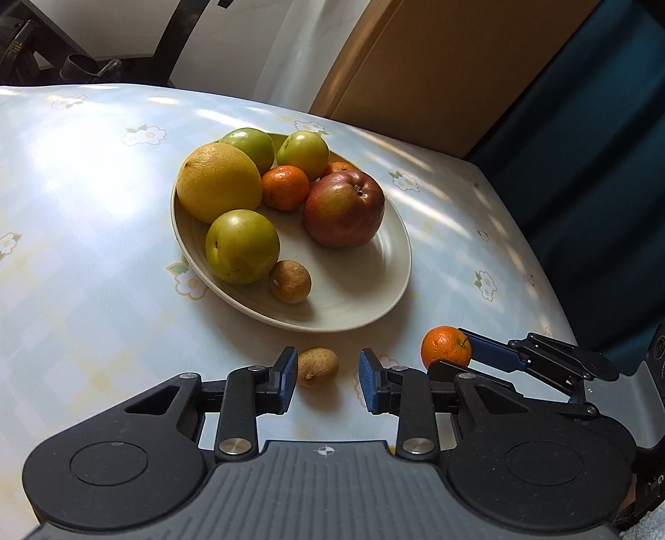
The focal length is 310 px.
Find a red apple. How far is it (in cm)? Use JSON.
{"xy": [343, 212], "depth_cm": 21.1}
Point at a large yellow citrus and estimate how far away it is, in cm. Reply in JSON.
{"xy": [218, 180], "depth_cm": 17.6}
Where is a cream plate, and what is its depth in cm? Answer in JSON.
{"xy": [356, 285], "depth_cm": 24.6}
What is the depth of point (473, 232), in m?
0.392
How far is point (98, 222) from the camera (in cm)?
17.8
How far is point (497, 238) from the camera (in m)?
0.420
